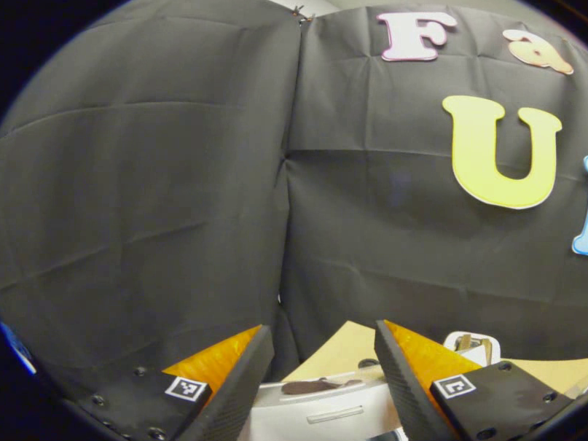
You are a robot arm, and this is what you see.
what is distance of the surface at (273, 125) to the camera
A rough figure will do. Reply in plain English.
The surface at (273, 125) is at a depth of 61 centimeters.
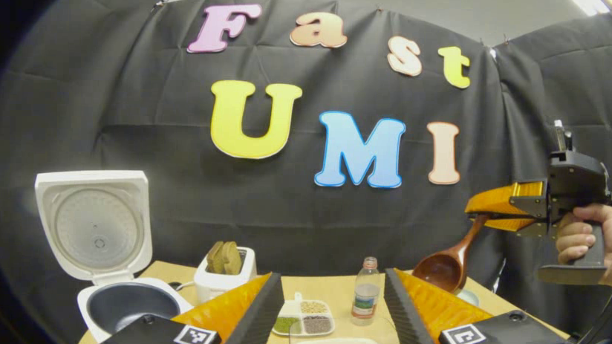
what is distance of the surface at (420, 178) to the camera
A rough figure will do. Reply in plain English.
The surface at (420, 178) is at a depth of 96 centimeters.
